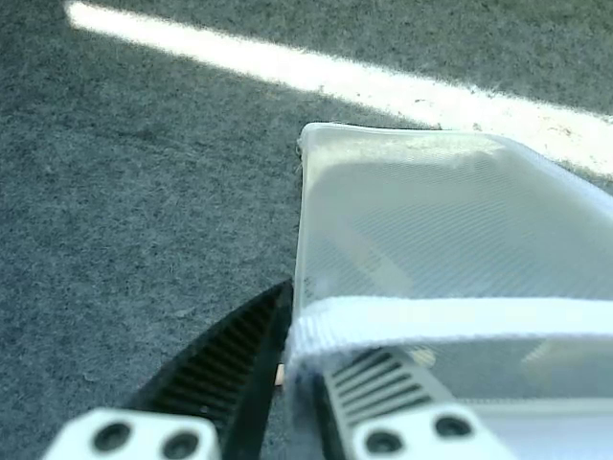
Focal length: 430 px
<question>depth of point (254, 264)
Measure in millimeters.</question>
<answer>272 mm</answer>
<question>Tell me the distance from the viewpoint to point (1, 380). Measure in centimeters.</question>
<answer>26.0 cm</answer>
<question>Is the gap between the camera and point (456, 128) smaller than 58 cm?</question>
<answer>yes</answer>
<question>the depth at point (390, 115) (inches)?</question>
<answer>11.1 in</answer>
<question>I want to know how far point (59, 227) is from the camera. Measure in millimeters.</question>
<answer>267 mm</answer>
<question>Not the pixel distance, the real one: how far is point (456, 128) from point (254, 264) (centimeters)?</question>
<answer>15.8 cm</answer>
